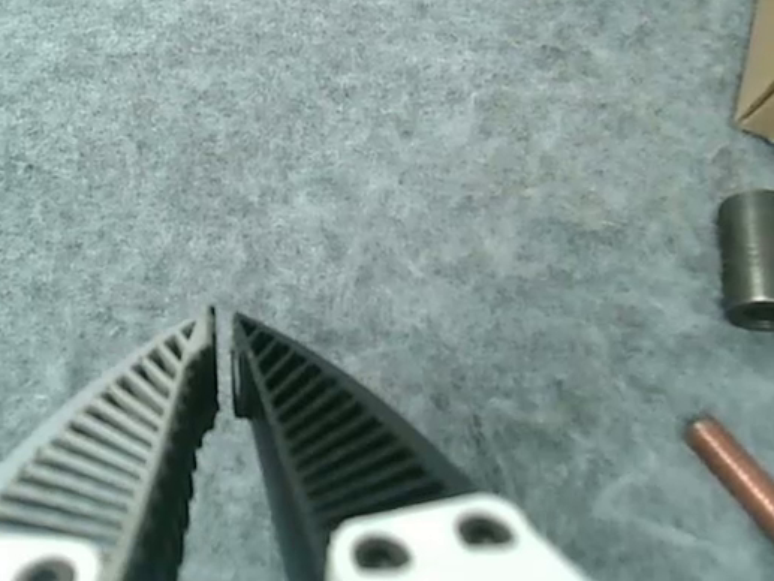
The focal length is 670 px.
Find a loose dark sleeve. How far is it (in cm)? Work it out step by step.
Position in the image: (750, 256)
Endpoints: (744, 192), (744, 327)
Size in pixels = 327 - 192 = 135 px
Physical size ≈ 3.5 cm
Depth = focal length · physical size / size in pixels = 670 · 3.5 / 135 = 17.4 cm
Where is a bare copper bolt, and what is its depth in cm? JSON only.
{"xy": [732, 461], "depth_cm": 15.8}
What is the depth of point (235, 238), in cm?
18.9
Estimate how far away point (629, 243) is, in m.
0.186
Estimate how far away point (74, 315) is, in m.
0.180
